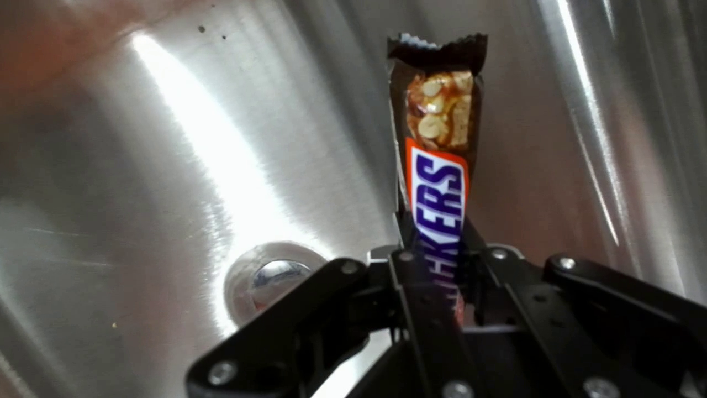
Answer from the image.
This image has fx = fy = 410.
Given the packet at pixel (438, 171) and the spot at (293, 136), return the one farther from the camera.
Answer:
The spot at (293, 136)
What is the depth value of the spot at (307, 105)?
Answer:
0.193 metres
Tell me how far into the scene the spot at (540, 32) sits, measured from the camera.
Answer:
0.178 metres
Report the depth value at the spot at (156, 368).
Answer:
0.242 metres
